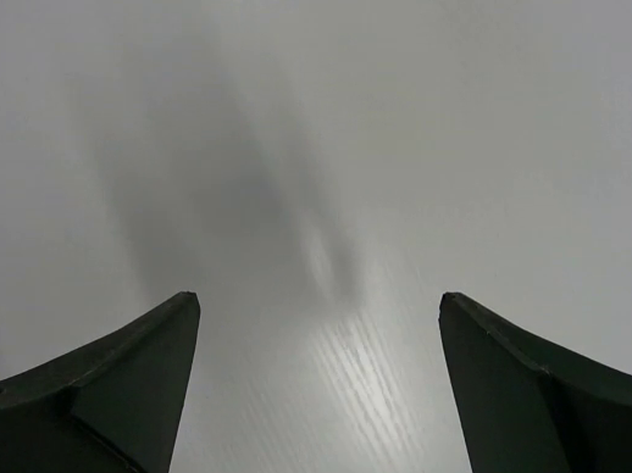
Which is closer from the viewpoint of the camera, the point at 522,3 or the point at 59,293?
the point at 59,293

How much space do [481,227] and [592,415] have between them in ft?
0.894

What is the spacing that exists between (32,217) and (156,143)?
9.2 centimetres

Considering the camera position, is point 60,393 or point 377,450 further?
point 377,450

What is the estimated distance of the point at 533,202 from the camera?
32.8 cm

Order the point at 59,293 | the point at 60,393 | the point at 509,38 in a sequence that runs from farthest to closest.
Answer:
the point at 509,38 → the point at 59,293 → the point at 60,393

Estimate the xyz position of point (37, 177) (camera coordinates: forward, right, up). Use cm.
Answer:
(30.8, -17.8, 3.8)

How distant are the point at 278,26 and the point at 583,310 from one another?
0.286 metres

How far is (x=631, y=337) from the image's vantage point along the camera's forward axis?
13.04 inches

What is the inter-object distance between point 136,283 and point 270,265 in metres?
0.087

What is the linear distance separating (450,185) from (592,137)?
0.361 feet

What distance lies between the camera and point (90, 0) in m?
0.313

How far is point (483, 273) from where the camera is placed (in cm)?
32.5

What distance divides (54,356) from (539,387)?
1.013ft

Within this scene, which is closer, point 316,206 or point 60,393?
point 60,393

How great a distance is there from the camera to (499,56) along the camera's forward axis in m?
0.329

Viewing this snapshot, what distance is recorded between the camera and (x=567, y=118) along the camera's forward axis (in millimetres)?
331

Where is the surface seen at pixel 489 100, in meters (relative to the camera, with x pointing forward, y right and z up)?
(0.328, 0.120, 0.094)

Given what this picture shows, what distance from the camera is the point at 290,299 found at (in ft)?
1.039

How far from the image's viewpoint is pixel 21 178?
308 millimetres

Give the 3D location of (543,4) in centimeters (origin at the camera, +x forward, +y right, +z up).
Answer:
(33.2, 16.1, 16.4)

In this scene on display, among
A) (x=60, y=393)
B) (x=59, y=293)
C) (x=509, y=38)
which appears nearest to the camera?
(x=60, y=393)

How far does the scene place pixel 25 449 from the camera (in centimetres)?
6.4
